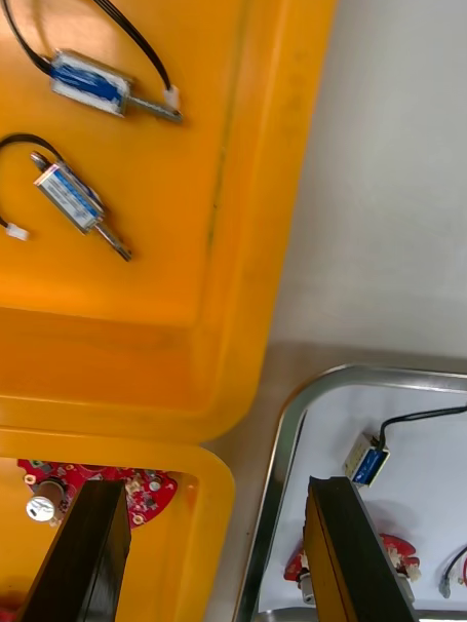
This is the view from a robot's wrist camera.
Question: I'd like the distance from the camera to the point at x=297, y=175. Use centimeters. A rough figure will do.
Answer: That's 13 cm.

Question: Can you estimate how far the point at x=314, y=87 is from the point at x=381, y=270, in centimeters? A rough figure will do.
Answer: Estimated: 12 cm.

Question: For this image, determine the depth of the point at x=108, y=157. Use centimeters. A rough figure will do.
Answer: Approximately 18 cm.

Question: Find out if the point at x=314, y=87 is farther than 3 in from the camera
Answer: yep

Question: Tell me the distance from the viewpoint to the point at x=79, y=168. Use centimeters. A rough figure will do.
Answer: It's about 18 cm away.

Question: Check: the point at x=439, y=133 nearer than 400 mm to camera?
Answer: yep

